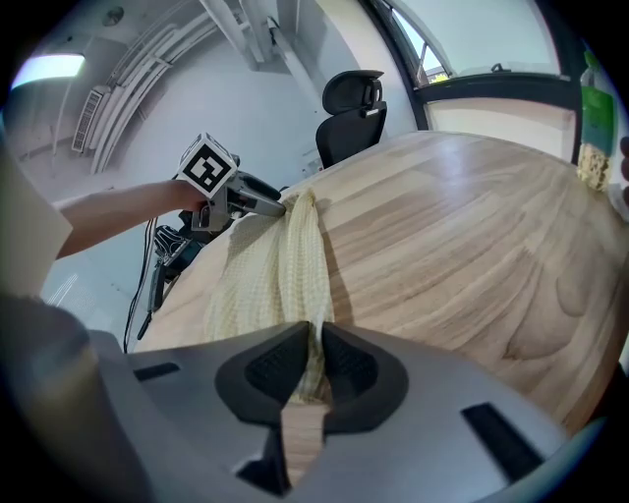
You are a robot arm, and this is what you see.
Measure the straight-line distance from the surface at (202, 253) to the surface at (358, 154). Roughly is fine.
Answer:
74 cm
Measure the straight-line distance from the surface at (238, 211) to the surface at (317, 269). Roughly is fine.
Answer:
20 cm
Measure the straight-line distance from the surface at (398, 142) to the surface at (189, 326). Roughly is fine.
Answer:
74 cm
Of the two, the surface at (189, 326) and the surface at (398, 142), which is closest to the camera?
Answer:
the surface at (189, 326)
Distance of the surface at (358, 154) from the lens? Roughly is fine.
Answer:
48 cm
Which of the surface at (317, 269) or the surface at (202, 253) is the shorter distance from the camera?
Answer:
the surface at (317, 269)
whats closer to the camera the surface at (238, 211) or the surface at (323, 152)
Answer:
the surface at (238, 211)
